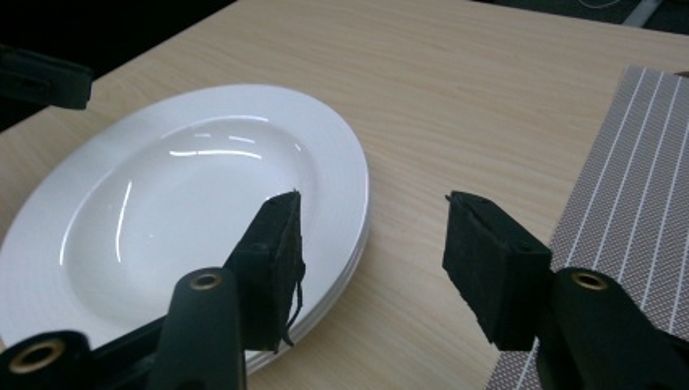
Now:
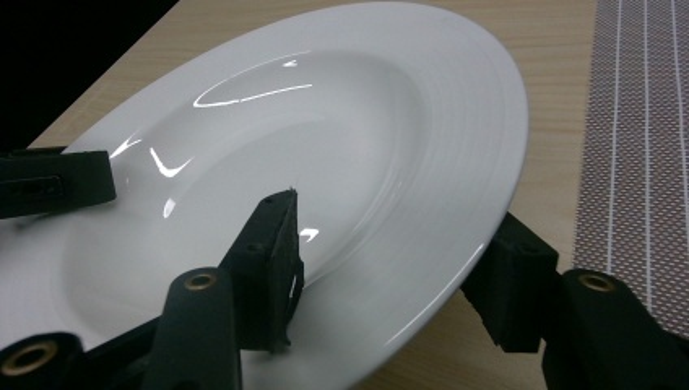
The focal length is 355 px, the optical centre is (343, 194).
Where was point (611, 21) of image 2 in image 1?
[597, 168]
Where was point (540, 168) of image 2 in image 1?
hidden
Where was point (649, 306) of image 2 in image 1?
out of view
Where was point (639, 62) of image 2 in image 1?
[605, 215]
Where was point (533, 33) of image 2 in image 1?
[531, 154]
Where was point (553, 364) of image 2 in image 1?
on the gripper
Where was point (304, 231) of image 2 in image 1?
hidden
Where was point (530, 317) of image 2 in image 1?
on the gripper
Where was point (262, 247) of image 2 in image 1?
on the gripper
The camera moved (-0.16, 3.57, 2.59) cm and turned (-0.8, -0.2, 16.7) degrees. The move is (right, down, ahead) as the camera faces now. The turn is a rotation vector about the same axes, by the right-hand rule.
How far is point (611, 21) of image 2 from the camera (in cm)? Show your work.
Match in image 1: (597, 168)
Lens distortion: small
With the camera's turn undone = (597, 168) rotated by (0.8, 0.2, -16.7) degrees = (581, 91)
Shift in y = 91 - 21 = 70 px
Pixels from centre = 91 - 194 = -103 px
Depth = (focal length · move down - pixels from centre · move ahead) / shift = (355 · 3.57 - (-103) · 2.59) / 70 = (1267.35 - (-266.77)) / 70 = 1534.12 / 70 = 21.9 cm
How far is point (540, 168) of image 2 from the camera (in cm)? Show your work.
Match in image 1: hidden, so can't triangulate
Depth by eye ≈ 17.9 cm
